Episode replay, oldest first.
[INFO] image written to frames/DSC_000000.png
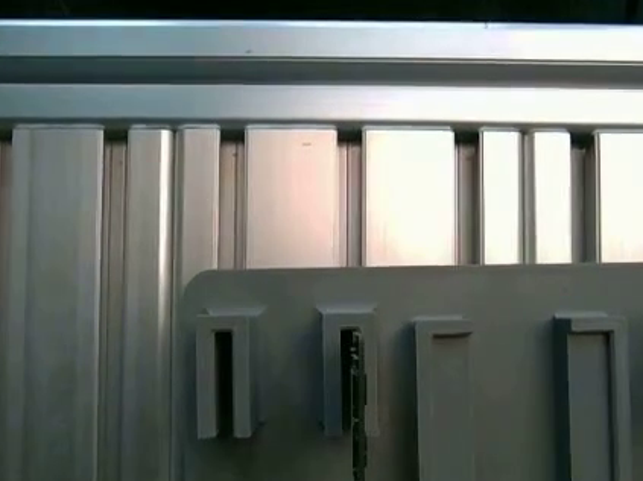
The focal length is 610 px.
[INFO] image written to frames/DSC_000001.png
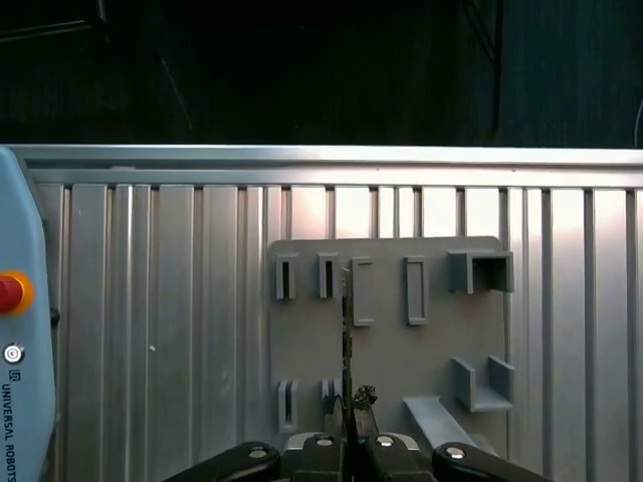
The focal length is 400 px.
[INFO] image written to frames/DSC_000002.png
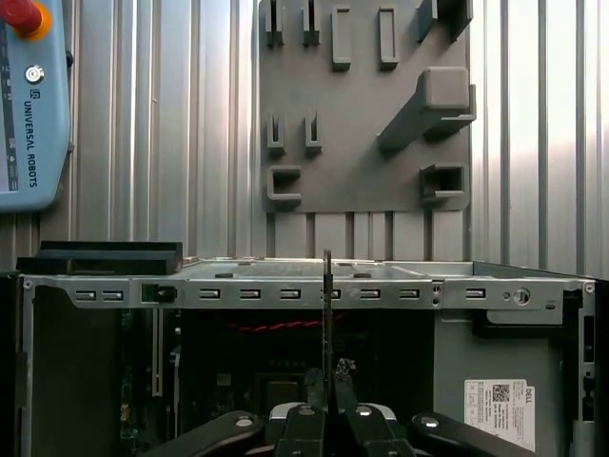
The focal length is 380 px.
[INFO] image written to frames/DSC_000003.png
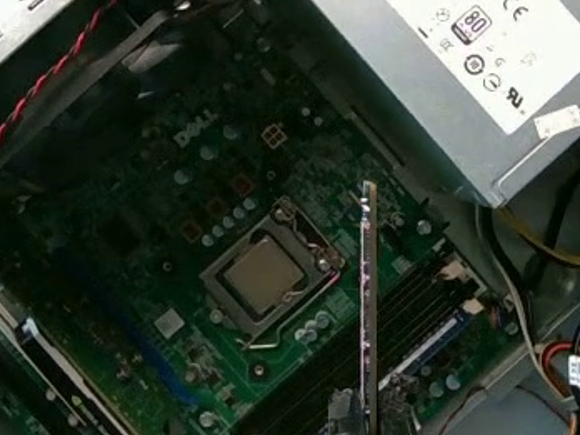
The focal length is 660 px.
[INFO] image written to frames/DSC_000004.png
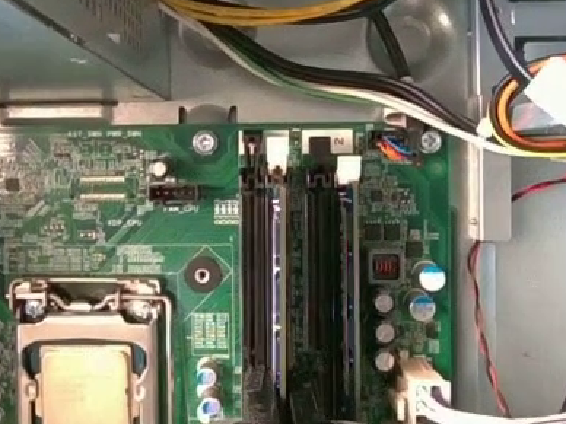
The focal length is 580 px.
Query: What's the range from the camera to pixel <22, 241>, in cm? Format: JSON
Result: {"result_cm": 18.7}
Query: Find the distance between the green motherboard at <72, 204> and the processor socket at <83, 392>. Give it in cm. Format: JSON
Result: {"result_cm": 6.1}
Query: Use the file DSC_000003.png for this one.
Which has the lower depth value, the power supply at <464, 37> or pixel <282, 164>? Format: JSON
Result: {"result": "power supply at <464, 37>"}
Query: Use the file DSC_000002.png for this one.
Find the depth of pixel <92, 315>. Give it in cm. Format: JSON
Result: {"result_cm": 31.7}
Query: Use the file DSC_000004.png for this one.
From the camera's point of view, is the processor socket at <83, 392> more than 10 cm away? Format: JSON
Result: {"result": true}
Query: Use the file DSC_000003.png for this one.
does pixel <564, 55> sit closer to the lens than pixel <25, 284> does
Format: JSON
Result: {"result": true}
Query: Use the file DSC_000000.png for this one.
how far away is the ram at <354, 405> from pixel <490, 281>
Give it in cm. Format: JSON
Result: {"result_cm": 6.7}
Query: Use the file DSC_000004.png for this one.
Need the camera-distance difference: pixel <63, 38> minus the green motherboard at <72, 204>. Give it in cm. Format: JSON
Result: {"result_cm": -9.0}
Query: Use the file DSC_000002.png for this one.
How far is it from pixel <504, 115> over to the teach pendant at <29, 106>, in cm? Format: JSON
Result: {"result_cm": 45.8}
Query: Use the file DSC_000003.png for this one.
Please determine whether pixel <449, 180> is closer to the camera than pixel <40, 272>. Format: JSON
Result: {"result": true}
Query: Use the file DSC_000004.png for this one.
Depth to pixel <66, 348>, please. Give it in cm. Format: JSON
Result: {"result_cm": 18.5}
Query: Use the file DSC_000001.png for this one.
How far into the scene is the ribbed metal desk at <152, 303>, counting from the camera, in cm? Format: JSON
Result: {"result_cm": 35.3}
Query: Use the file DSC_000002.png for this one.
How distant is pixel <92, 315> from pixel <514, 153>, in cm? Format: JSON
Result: {"result_cm": 42.5}
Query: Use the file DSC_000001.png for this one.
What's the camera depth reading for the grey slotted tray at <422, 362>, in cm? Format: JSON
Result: {"result_cm": 34.9}
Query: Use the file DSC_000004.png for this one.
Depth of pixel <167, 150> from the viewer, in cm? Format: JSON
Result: {"result_cm": 18.7}
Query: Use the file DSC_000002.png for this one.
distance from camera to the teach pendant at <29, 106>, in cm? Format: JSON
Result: {"result_cm": 34.1}
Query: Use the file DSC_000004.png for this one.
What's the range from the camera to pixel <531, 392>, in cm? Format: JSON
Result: {"result_cm": 21.0}
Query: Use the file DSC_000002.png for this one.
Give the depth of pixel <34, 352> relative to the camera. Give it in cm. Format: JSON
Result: {"result_cm": 21.4}
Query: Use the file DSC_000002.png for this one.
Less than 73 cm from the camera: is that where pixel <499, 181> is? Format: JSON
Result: {"result": true}
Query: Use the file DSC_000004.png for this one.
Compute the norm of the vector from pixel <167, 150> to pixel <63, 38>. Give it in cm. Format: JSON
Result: {"result_cm": 9.1}
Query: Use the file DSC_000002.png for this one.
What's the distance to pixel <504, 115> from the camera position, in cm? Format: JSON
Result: {"result_cm": 38.1}
